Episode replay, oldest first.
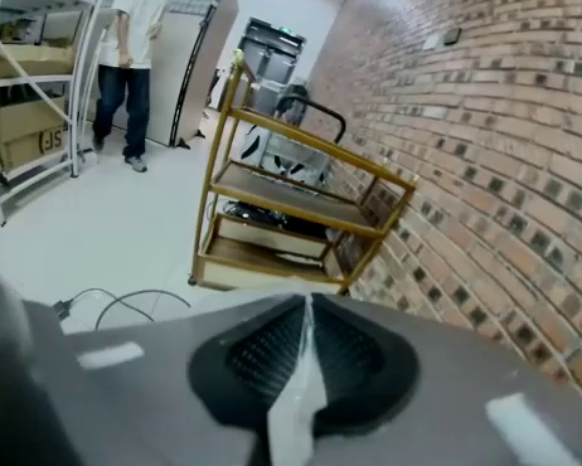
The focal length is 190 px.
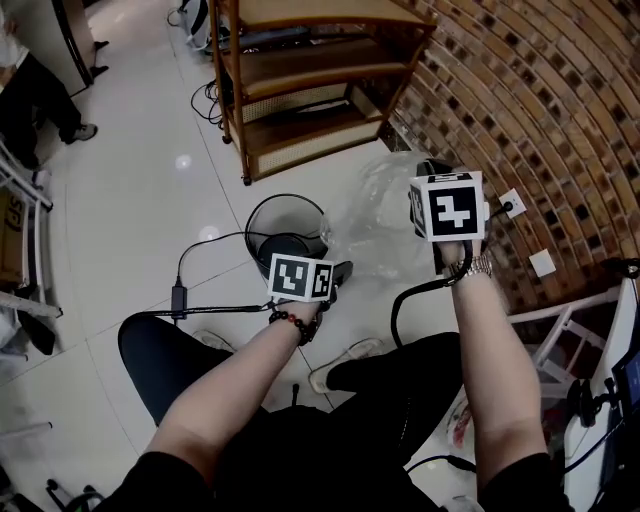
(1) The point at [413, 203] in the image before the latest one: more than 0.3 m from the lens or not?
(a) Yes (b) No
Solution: a
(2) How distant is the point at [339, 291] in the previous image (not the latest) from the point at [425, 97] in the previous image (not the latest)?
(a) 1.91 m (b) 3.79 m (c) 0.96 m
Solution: c
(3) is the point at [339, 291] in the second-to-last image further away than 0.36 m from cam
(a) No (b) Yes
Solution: b
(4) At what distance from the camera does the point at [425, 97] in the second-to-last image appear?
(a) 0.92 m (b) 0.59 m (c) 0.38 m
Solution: b
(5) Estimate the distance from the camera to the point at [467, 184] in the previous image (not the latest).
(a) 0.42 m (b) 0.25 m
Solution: a
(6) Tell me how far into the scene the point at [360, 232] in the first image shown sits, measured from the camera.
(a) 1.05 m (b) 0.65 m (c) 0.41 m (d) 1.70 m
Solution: b
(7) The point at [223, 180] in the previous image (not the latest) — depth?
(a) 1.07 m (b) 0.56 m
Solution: b
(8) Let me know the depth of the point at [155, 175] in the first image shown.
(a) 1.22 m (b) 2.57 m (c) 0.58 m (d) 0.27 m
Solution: a
